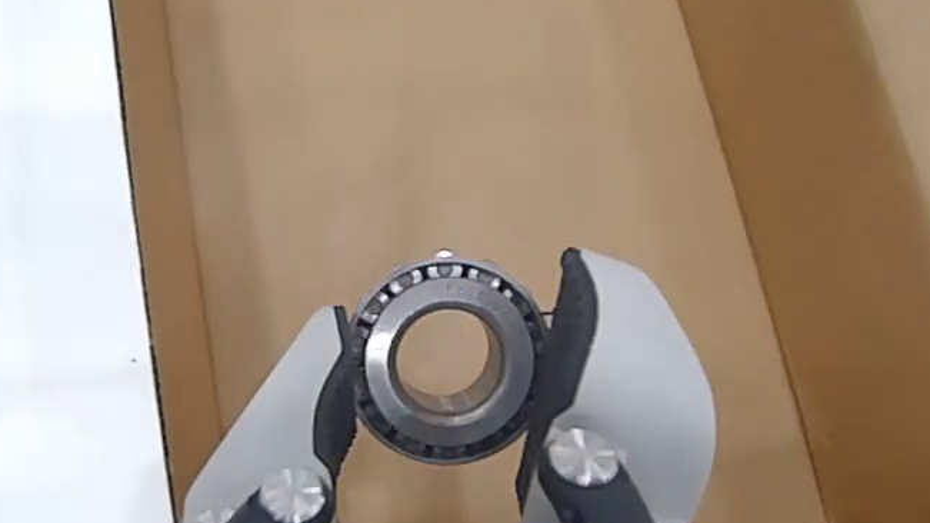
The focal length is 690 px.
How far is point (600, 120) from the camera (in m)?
0.25
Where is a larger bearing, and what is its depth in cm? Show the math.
Pixel: (477, 419)
Opposite edges: (424, 459), (462, 259)
Size in the image = sqrt((462 - 424)^2 + (459 - 259)^2) = 204 px
Real size: about 3.7 cm
Depth = focal length * real size / size in the image = 690 * 3.7 / 204 = 12.5 cm
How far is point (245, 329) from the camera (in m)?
0.23
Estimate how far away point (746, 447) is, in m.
0.23
